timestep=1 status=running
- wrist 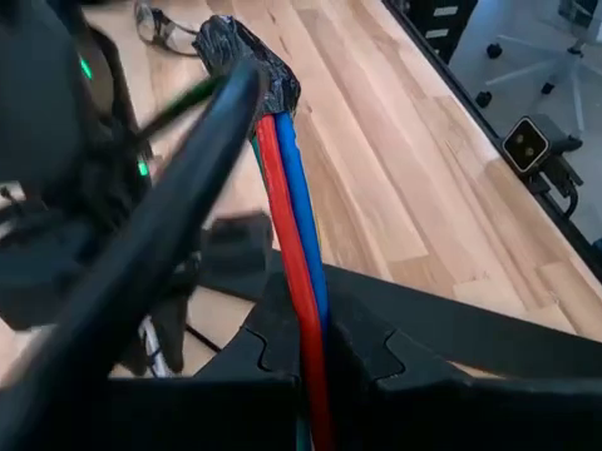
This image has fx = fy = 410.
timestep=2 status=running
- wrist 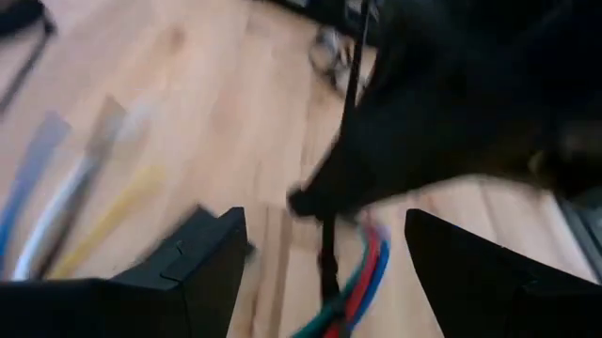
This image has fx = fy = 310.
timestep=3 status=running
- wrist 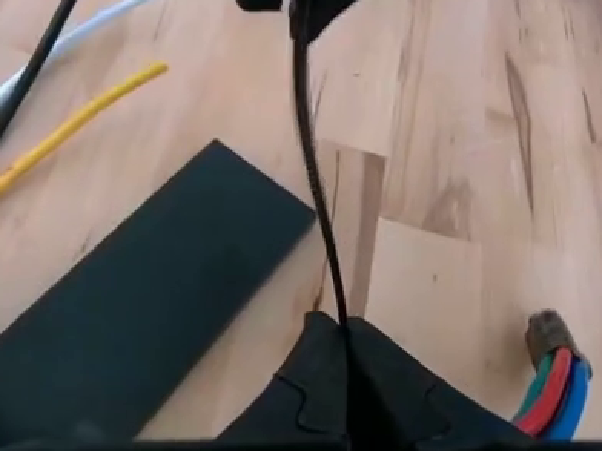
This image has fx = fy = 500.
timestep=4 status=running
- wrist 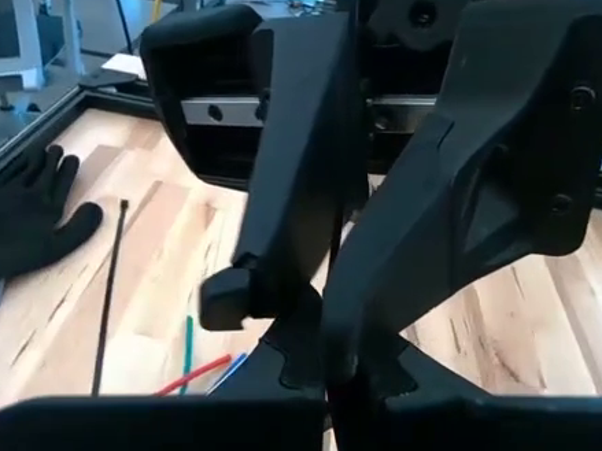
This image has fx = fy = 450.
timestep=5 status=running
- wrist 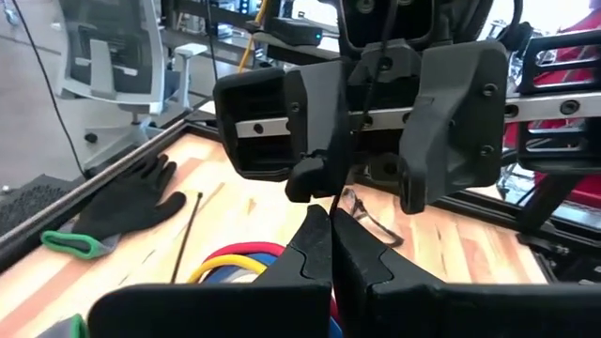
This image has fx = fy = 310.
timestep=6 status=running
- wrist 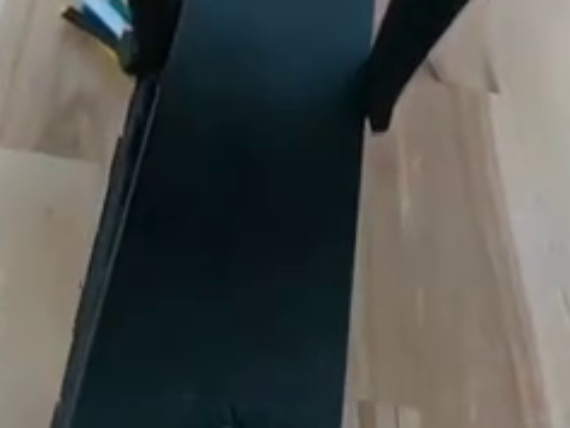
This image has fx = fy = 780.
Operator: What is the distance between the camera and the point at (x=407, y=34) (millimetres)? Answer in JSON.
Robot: {"value_mm": 180}
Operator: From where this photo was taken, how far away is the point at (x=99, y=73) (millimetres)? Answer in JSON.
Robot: {"value_mm": 251}
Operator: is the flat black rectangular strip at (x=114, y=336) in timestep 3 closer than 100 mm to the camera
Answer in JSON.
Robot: {"value": false}
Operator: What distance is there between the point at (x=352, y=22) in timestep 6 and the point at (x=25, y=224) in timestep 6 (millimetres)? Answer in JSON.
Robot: {"value_mm": 101}
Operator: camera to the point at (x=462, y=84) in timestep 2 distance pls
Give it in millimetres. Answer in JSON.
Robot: {"value_mm": 73}
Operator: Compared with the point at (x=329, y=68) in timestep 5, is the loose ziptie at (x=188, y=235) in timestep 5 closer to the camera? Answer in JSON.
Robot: {"value": false}
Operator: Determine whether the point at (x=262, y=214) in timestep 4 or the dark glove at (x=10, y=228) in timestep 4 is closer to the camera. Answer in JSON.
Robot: {"value": "point at (x=262, y=214) in timestep 4"}
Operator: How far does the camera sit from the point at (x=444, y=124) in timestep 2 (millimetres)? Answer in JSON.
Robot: {"value_mm": 78}
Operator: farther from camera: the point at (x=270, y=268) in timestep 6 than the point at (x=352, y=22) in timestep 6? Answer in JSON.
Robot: {"value": false}
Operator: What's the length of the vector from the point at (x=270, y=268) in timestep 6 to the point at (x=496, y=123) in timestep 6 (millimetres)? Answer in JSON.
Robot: {"value_mm": 167}
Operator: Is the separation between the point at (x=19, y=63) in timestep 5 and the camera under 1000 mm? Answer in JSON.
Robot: {"value": false}
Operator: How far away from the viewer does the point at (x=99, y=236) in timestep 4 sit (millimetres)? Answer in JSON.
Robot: {"value_mm": 415}
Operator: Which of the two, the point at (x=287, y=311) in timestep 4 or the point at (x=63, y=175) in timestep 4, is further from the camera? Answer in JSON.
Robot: {"value": "point at (x=63, y=175) in timestep 4"}
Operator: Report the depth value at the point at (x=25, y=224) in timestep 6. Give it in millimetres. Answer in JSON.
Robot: {"value_mm": 212}
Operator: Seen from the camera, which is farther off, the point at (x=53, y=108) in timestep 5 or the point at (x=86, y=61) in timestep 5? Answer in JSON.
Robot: {"value": "point at (x=53, y=108) in timestep 5"}
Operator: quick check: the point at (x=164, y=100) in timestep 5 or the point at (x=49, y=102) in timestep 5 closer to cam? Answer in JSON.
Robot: {"value": "point at (x=164, y=100) in timestep 5"}
